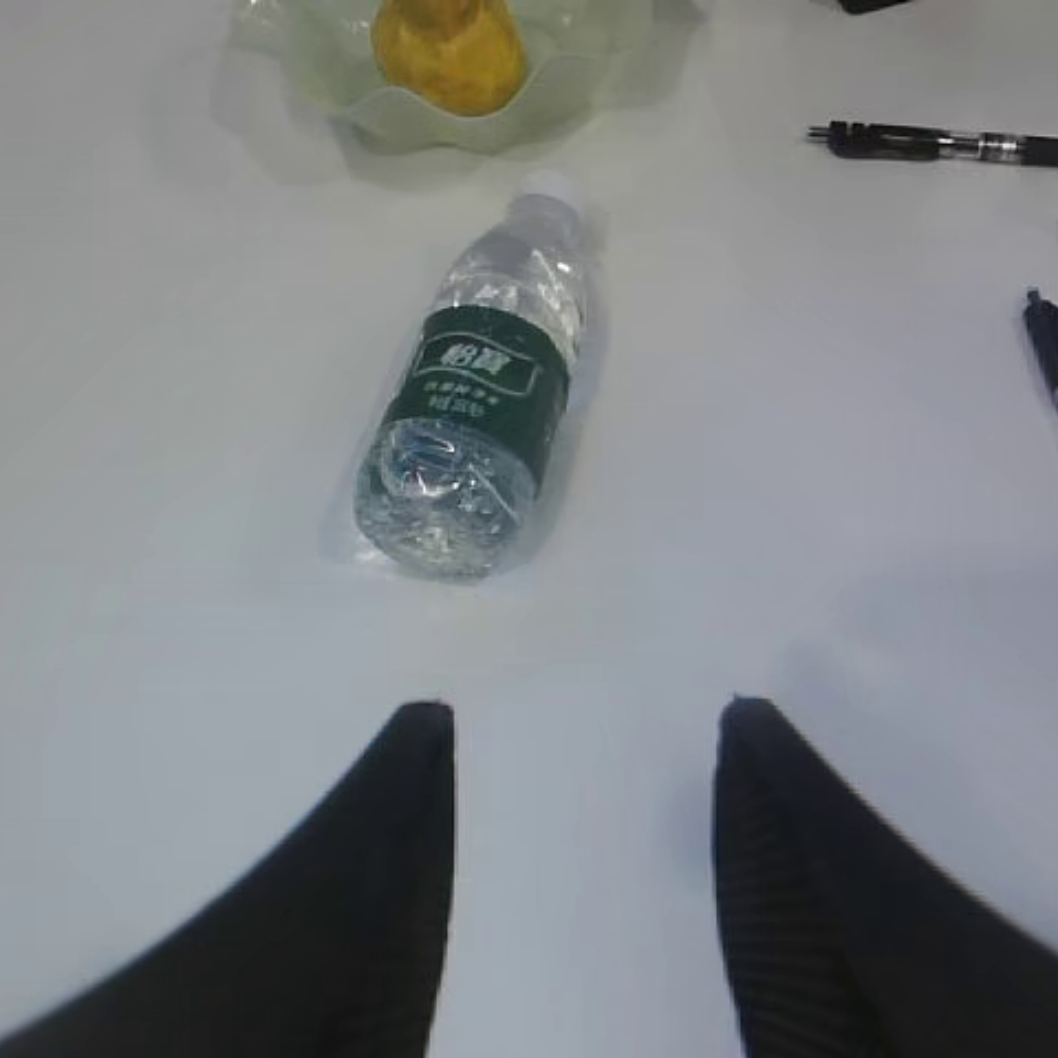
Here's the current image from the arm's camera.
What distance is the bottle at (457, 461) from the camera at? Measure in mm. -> 361 mm
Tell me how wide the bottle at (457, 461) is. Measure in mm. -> 59 mm
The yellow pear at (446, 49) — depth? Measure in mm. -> 497 mm
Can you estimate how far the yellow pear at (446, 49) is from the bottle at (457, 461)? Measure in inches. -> 9.3 in
